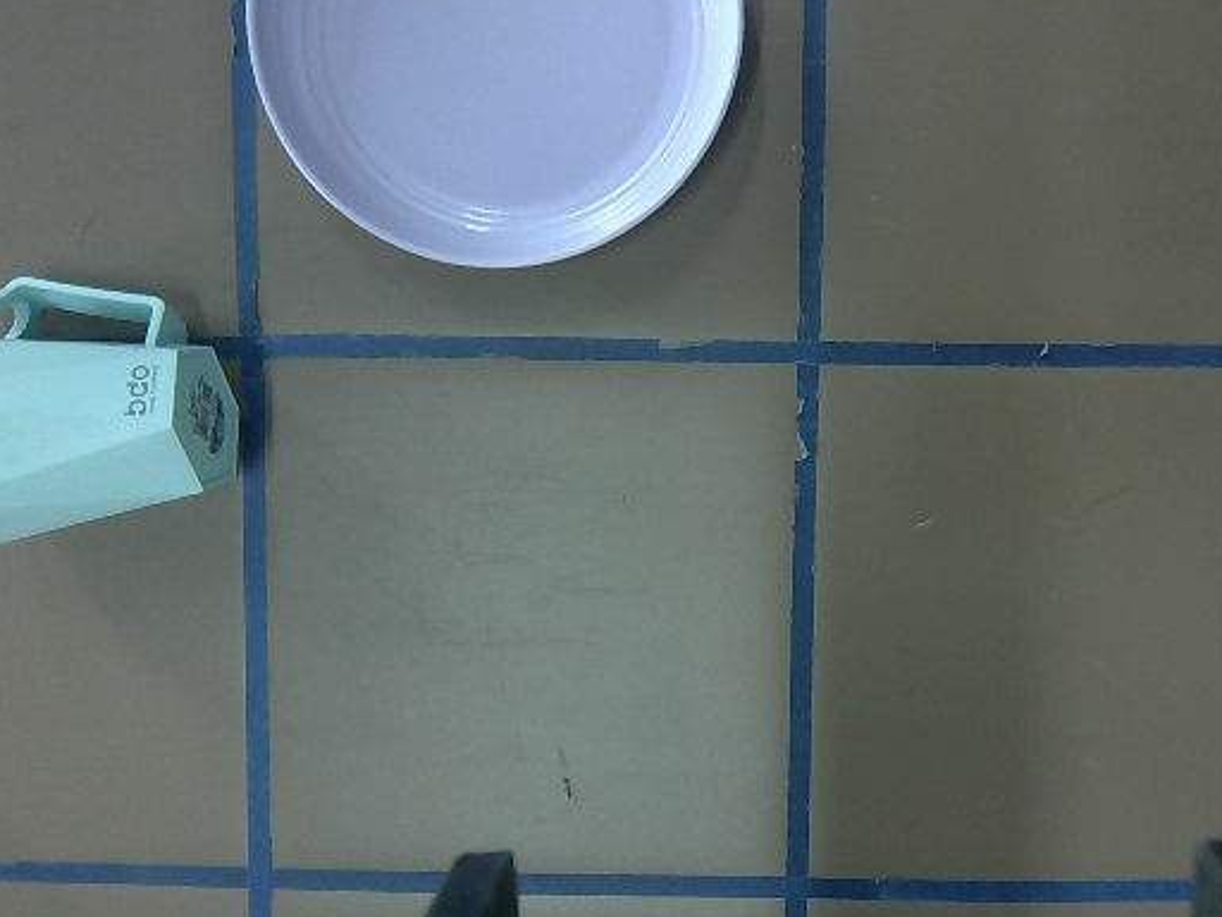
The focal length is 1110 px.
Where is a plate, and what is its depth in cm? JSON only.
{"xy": [497, 65], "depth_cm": 46.6}
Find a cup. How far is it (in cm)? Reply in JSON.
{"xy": [101, 442], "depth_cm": 41.9}
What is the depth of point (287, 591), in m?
0.491
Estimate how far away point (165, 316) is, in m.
0.462
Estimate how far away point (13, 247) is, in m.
0.479
